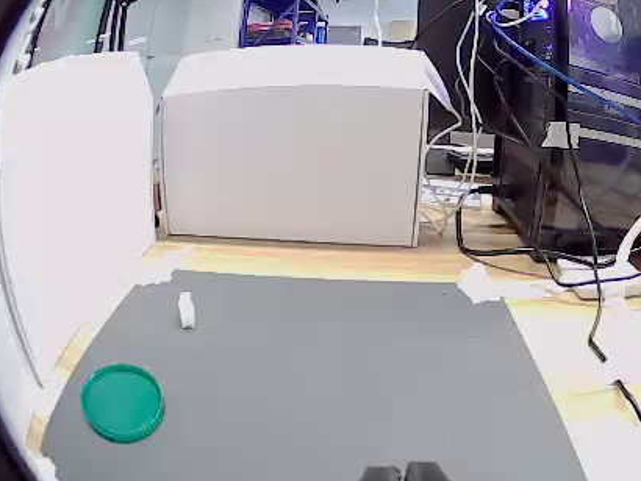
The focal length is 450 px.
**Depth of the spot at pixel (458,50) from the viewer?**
57.7 centimetres.

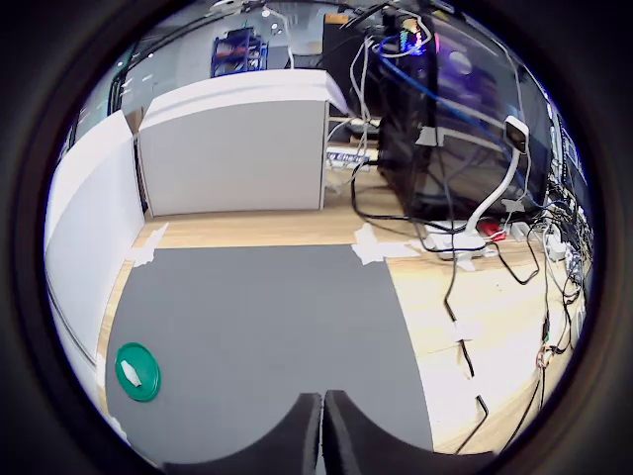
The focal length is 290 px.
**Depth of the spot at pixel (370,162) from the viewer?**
59.7 centimetres.

